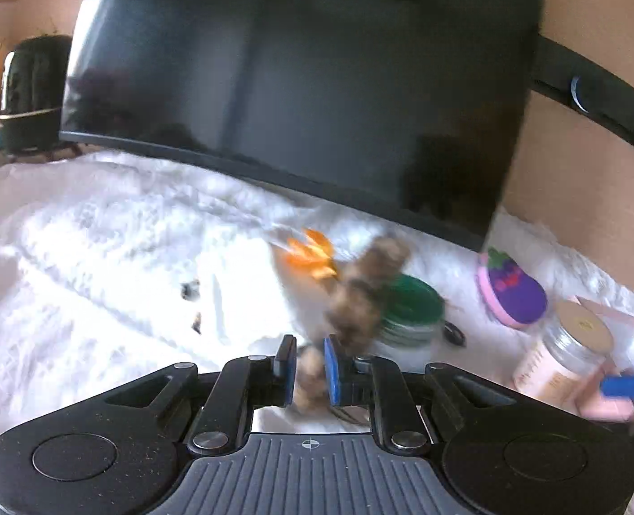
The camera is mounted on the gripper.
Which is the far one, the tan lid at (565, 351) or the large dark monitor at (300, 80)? My answer is the large dark monitor.
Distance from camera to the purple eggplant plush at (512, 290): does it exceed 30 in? No
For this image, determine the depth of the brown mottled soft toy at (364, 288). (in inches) Its depth is about 7.8 in.
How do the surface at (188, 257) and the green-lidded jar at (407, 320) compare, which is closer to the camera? I'd say the green-lidded jar at (407, 320).
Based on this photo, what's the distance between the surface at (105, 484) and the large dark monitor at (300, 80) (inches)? About 15.2 in apart.
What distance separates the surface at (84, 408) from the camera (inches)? Depth: 2.3 in.
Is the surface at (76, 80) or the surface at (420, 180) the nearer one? The surface at (420, 180) is closer to the camera.
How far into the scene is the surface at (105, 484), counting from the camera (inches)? 1.5 in, roughly.
